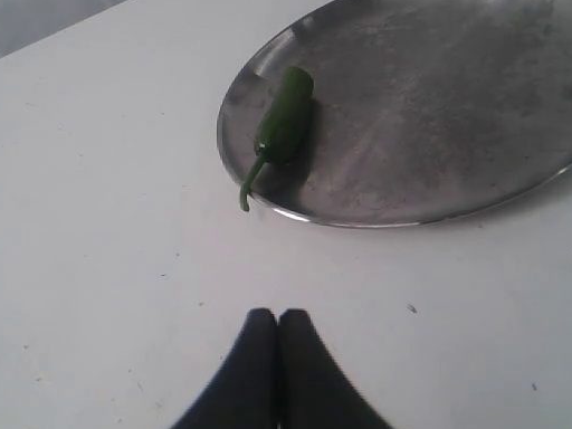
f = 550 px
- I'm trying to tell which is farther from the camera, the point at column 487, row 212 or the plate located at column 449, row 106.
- The plate located at column 449, row 106.
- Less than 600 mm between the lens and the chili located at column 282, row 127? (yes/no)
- Yes.
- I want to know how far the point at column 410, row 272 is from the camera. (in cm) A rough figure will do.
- 25 cm.
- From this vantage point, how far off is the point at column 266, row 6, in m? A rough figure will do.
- 0.51 m.
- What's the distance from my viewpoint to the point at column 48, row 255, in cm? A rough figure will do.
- 34 cm.
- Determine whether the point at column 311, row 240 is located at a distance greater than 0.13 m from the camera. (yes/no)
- Yes.
